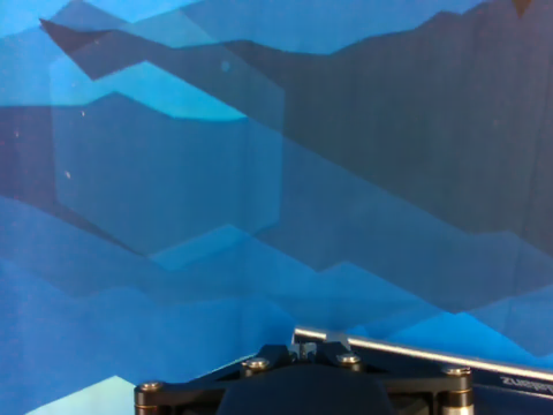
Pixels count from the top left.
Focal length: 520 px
Please determine how far apart pixel x=343, y=148 and the thin silver strip at pixel x=431, y=353 are.
A: 93mm
B: 45mm
C: 192mm
C
distance from camera to the thin silver strip at pixel x=431, y=353?
A: 808mm
B: 436mm
B
How far from the camera would you say pixel x=219, y=31 is?
A: 235mm
B: 594mm
C: 373mm
C
In this picture, how far from the camera is pixel x=495, y=240?
A: 92mm
B: 869mm
C: 411mm
D: 194mm
C
Range to pixel x=510, y=84?
A: 978mm
B: 378mm
C: 608mm
B
Looking at this photo, what's the depth of pixel x=343, y=148?
A: 182mm
B: 84mm
C: 850mm
D: 394mm
D
What's the depth to pixel x=224, y=205?
A: 835mm
B: 408mm
C: 3494mm
D: 1708mm
B
